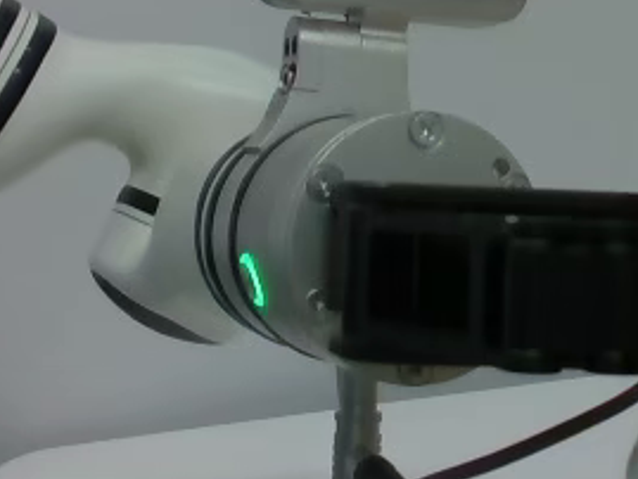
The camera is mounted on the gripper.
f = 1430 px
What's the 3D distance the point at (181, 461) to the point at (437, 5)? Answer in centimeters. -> Around 46.2 centimeters.
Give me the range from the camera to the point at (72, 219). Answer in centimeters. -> Around 79.9 centimeters.
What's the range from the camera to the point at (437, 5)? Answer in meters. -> Around 0.349 meters.
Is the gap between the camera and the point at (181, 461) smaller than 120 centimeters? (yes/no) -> Yes.
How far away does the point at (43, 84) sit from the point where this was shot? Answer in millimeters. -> Around 438 millimeters.
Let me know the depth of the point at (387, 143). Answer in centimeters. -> Around 32.0 centimeters.
